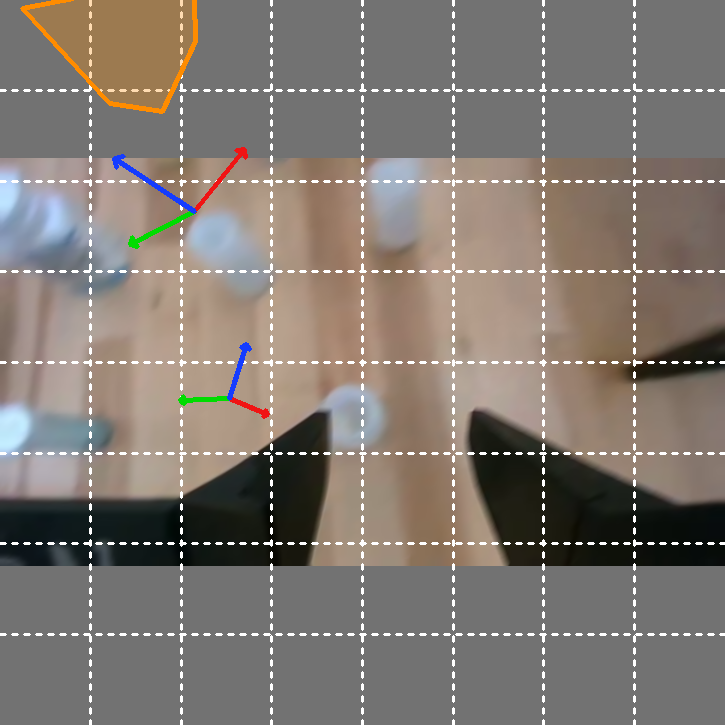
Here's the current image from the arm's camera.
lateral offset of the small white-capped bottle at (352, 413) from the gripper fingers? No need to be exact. 2 cm to the left.
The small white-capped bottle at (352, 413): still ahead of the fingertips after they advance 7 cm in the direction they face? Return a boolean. True
